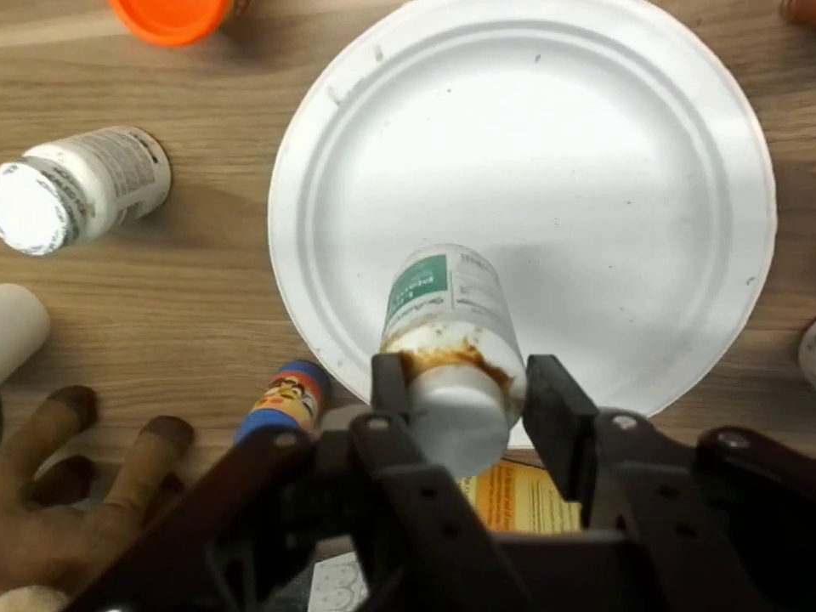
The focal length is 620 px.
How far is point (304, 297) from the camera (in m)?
0.314
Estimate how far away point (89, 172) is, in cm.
26.6
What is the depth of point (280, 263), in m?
0.309
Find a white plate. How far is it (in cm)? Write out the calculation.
Position in the image: (529, 130)
Endpoints: (271, 186), (775, 214)
Apparent span = √((775 − 271)² + (214 − 186)²) = 505 px
Physical span ≈ 21.2 cm
Distance from the camera = focal length × physical span / apparent span = 620 × 21.2 / 505 = 26.0 cm
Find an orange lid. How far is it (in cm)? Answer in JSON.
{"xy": [174, 26], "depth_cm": 24.2}
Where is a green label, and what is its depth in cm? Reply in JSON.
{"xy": [423, 279], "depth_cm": 19.9}
